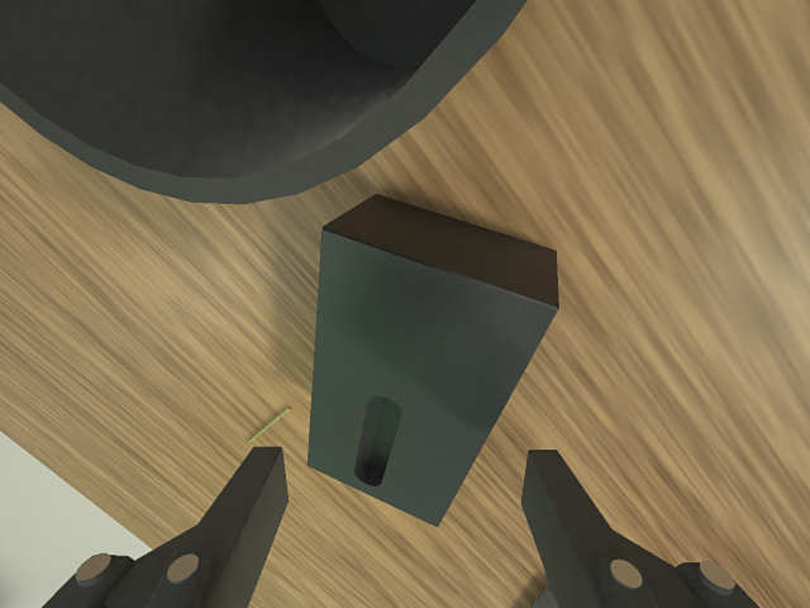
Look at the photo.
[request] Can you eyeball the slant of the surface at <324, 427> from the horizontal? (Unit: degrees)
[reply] roughly 0 deg
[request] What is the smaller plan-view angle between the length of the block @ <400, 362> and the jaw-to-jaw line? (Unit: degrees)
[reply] roughly 79 deg
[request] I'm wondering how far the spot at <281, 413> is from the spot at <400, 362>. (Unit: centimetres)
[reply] roughly 13.3 cm
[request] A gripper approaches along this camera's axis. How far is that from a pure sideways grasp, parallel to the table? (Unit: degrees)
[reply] roughly 54 deg
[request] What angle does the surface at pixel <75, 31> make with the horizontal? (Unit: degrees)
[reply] roughly 80 deg
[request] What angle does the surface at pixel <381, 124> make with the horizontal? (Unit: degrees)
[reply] roughly 0 deg
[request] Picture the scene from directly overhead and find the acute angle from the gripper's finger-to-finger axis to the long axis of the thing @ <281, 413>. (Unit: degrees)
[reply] roughly 49 deg
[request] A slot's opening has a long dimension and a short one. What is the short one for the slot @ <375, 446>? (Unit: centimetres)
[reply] roughly 1.3 cm
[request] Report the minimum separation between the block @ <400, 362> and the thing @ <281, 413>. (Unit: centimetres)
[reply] roughly 3.8 cm
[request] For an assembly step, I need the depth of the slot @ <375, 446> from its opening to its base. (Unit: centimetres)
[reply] roughly 0.8 cm
